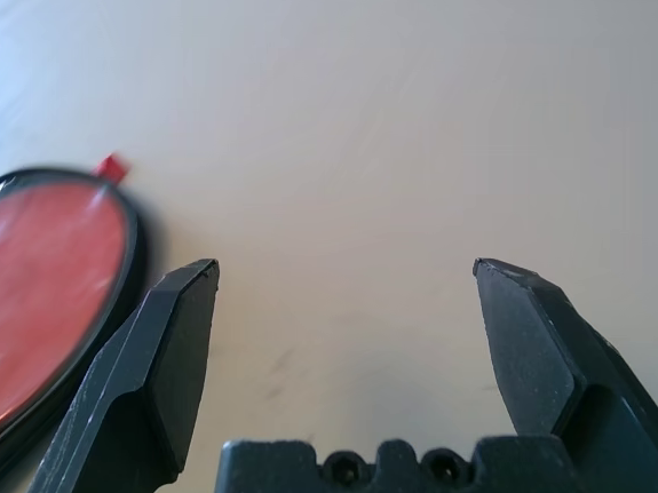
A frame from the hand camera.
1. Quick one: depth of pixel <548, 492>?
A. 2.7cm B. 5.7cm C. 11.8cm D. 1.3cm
B.
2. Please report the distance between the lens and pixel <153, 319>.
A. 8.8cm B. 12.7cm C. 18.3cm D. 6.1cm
A.
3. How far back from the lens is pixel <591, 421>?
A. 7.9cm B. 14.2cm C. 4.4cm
A.
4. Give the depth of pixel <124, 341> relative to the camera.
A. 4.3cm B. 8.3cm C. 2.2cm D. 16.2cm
B.
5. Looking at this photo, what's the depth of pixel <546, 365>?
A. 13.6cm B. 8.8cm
B.
